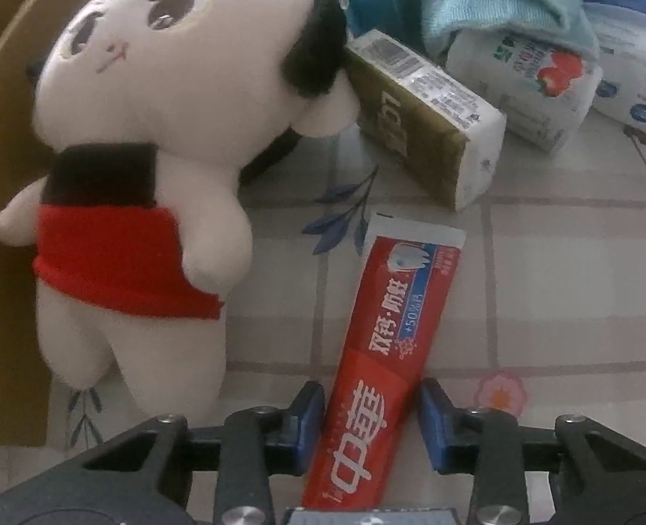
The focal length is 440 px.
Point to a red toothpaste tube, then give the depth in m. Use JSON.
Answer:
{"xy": [392, 332], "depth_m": 0.154}

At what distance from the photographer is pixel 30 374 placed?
19.7cm

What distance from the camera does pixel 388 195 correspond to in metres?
0.198

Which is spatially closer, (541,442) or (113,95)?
(541,442)

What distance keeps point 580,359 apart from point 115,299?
0.182 m

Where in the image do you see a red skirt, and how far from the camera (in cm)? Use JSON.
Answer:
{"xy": [117, 263], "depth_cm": 14.8}

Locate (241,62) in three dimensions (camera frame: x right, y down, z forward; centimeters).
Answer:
(-3.0, -7.0, 14.0)

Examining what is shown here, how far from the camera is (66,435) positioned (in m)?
0.199

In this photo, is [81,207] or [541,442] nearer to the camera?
[541,442]

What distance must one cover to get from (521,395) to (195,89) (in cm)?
16.6

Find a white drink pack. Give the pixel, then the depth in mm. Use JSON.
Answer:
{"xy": [526, 81], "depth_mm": 159}

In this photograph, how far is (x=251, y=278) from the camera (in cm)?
19.7

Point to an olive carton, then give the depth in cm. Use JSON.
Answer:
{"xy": [422, 121], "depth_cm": 15.5}

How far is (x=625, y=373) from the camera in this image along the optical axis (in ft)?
0.469

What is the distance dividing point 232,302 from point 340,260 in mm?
53

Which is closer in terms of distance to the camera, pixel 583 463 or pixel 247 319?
pixel 583 463

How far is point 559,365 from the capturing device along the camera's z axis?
15.2 cm

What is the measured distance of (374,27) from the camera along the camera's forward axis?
0.178m

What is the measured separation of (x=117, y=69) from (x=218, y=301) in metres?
0.097

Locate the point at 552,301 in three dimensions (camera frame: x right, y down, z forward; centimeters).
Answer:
(9.4, 1.5, 16.3)

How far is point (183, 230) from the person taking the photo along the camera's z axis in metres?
0.145
